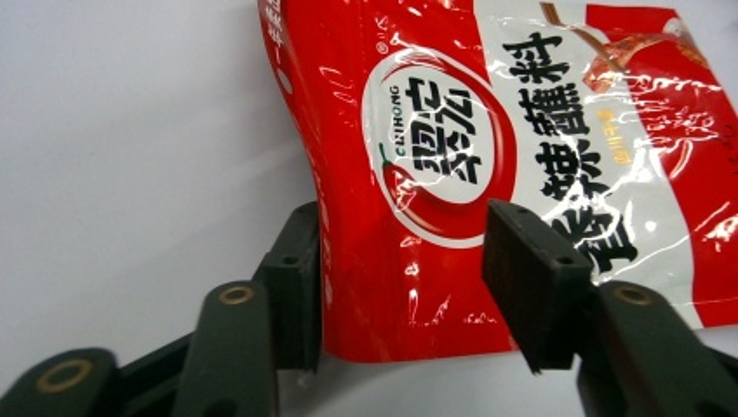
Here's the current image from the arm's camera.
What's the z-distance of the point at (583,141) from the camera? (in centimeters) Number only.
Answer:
15.3
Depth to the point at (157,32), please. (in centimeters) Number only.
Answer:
14.7
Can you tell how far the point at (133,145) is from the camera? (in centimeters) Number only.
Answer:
12.6
